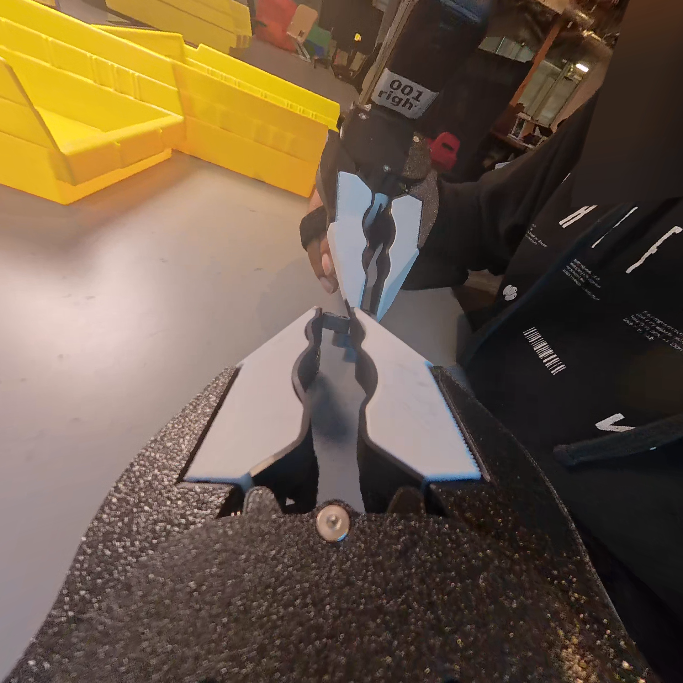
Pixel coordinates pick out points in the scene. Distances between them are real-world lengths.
range the spot at (656, 615) to the spot at (236, 496): 0.254 m
distance from camera to the spot at (236, 496): 0.061 m
closer one (the spot at (551, 274), the spot at (472, 6)): the spot at (472, 6)
the spot at (116, 188) depth from viewpoint: 0.306 m
closer: the spot at (656, 615) or the spot at (311, 39): the spot at (656, 615)
camera range to the spot at (585, 486): 0.177 m
point-to-point distance the spot at (551, 274)–the spot at (116, 188): 0.428 m
